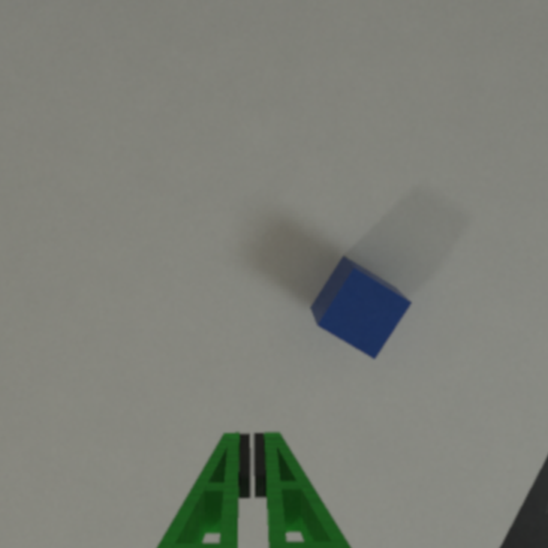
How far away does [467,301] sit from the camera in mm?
272

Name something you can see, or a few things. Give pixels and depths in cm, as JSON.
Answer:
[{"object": "cube", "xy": [360, 307], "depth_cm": 24.3}]

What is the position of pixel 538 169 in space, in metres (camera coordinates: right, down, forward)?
(0.113, -0.045, 0.262)

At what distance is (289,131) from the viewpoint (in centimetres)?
25.4

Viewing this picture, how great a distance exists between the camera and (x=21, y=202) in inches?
10.04

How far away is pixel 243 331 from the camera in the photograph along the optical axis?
0.271m

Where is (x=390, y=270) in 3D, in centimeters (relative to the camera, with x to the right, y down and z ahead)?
(5.0, -0.2, 26.8)

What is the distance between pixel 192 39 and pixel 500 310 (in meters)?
0.177

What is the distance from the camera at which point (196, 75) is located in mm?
247

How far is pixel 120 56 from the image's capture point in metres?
0.244

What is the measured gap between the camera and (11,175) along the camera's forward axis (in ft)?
0.828

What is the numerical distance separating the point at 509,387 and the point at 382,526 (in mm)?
87

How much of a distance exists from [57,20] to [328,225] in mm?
141

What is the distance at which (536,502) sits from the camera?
0.964 ft
